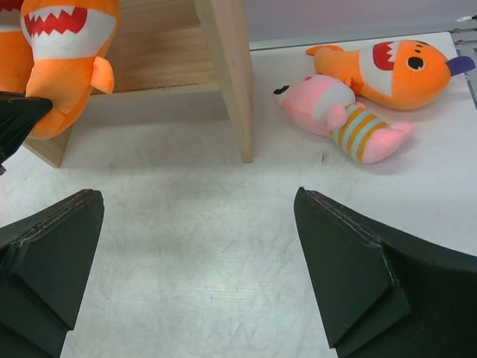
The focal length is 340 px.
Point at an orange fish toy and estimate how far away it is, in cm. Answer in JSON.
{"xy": [403, 74], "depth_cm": 48.9}
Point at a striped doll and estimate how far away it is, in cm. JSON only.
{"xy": [320, 105], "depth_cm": 50.5}
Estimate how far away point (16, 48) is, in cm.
44.8
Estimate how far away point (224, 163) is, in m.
0.593
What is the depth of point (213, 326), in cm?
47.4
